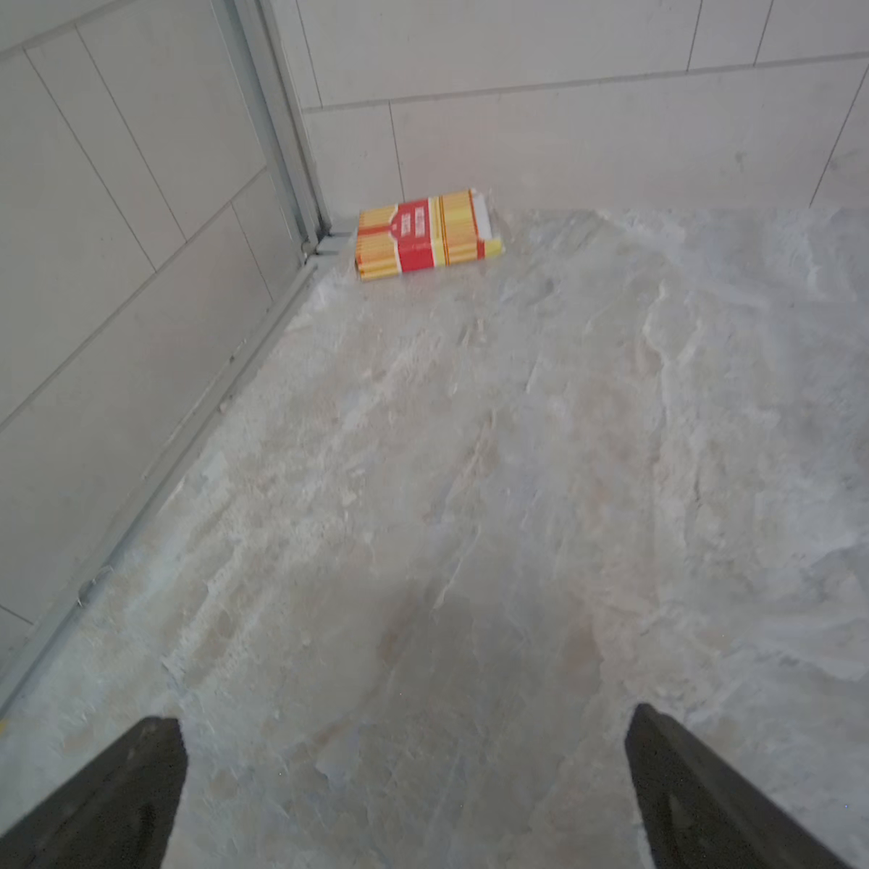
Question: With depth held fixed, what translation aligns the gripper with the red-and-yellow carton at (426,234), in cm? Answer in JSON. Use signs: + is right and up.
Answer: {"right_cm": 1.0, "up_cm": 5.9}

Question: Range to the red-and-yellow carton at (426,234), in cm? Answer in JSON.
Answer: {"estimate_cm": 35.7}

